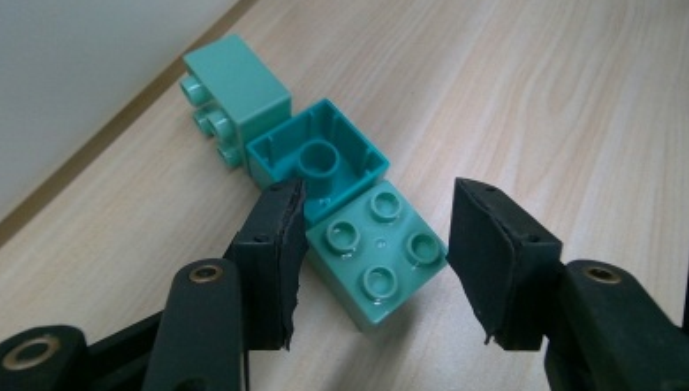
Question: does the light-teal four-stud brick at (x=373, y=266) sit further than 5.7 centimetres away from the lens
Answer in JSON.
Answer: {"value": true}

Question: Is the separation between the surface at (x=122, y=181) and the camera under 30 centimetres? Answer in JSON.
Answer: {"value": true}

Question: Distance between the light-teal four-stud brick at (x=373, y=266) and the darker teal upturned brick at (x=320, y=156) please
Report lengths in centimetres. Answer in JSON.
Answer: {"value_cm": 4.0}

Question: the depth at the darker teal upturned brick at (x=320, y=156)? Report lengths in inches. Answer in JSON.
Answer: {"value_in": 4.8}

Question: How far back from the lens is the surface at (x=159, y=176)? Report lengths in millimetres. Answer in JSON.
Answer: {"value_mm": 132}

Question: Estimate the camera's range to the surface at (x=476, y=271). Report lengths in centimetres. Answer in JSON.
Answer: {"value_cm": 8.5}

